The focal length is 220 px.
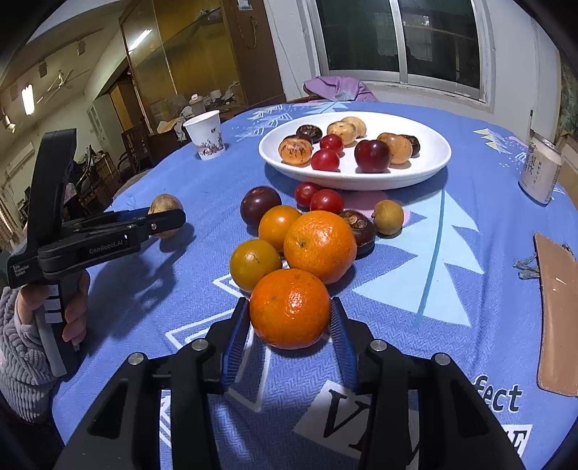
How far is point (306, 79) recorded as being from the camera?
1173mm

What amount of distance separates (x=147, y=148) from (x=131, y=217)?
1.795 metres

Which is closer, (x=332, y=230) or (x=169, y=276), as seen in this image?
(x=332, y=230)

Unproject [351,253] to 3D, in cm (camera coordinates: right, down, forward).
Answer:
(3.7, 0.4, 13.1)

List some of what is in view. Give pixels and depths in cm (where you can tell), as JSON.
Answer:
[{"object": "flat brown case", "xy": [556, 318]}, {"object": "mandarin", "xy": [289, 307], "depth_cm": 10.2}, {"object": "drink can", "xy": [540, 172]}, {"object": "white oval plate", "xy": [430, 163]}]

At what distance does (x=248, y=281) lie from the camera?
0.466 feet

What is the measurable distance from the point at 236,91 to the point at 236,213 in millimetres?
1256

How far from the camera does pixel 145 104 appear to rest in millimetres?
1365

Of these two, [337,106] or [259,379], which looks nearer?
[259,379]

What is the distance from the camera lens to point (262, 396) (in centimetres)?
10.4

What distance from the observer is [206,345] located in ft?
0.240

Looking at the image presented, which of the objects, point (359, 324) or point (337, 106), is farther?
point (337, 106)

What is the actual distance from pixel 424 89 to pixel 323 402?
4.953 feet

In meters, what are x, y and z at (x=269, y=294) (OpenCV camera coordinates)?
(-0.010, 0.024, 0.108)

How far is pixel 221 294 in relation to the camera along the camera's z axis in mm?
165

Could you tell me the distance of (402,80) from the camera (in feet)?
3.146

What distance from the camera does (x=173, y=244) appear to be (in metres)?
0.220

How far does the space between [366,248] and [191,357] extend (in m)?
0.137
